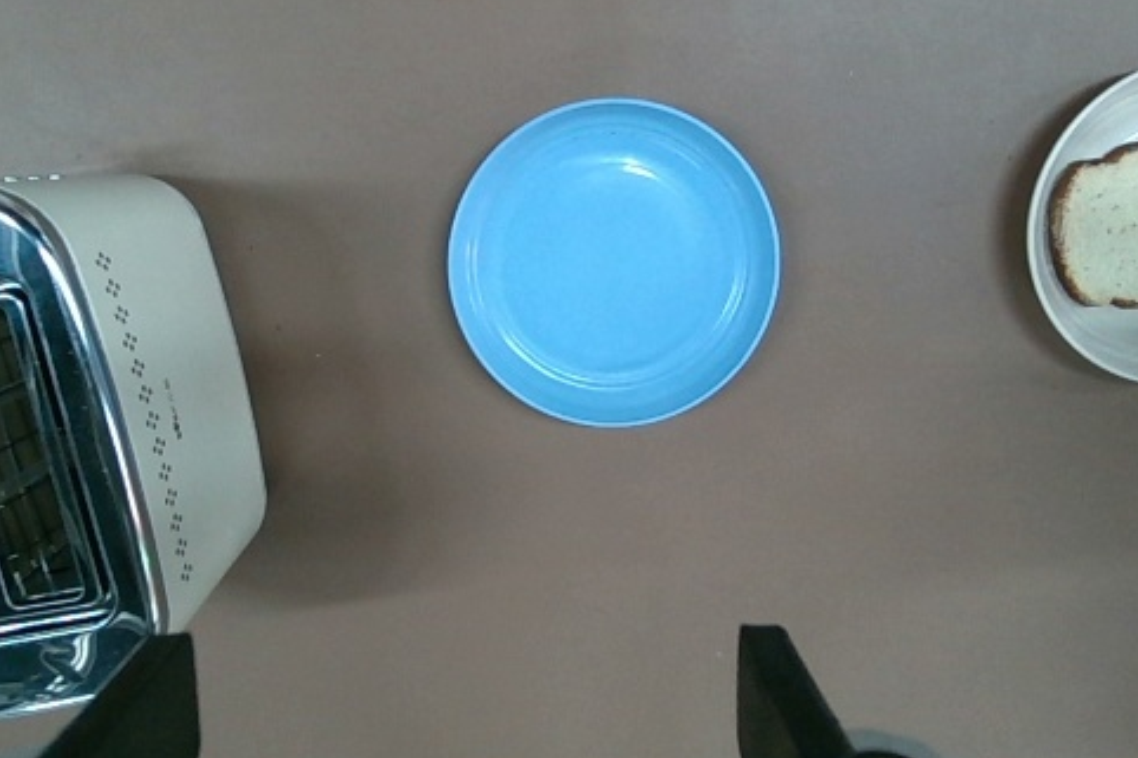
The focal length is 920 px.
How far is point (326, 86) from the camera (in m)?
0.558
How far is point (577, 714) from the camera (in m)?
0.628
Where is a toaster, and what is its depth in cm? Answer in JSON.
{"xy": [55, 305], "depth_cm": 39.8}
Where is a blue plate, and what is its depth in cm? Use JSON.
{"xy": [615, 244], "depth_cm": 56.4}
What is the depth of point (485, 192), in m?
0.551
